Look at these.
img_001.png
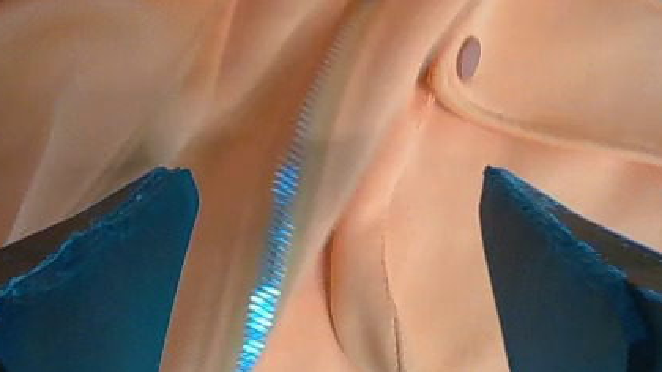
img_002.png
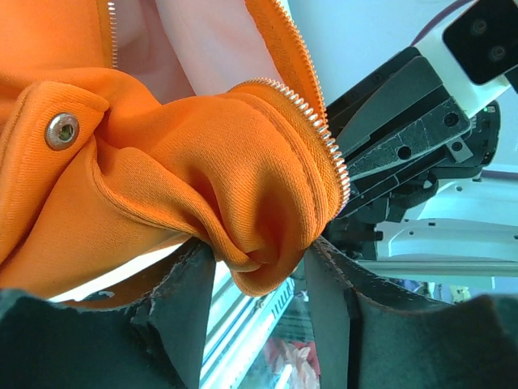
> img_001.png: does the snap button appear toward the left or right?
right
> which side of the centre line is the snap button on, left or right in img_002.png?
left
